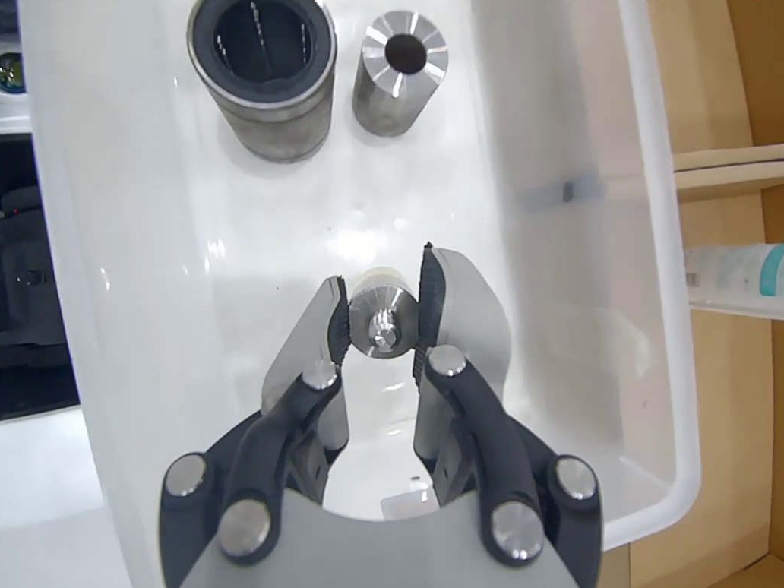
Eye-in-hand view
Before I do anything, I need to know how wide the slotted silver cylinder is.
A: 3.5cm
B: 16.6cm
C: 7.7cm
A
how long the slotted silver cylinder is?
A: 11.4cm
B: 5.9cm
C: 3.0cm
B
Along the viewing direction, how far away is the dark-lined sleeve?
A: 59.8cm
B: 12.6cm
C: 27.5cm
B
